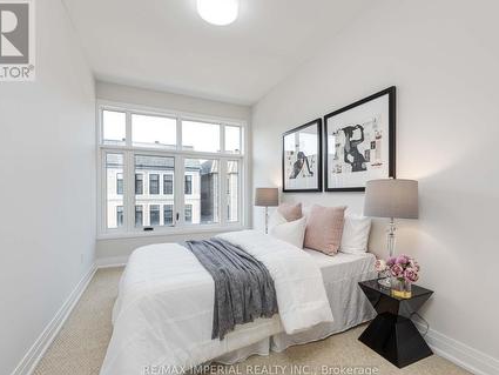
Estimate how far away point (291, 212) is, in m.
3.035
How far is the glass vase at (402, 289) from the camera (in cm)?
180.0
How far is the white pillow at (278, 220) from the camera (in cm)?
300.6
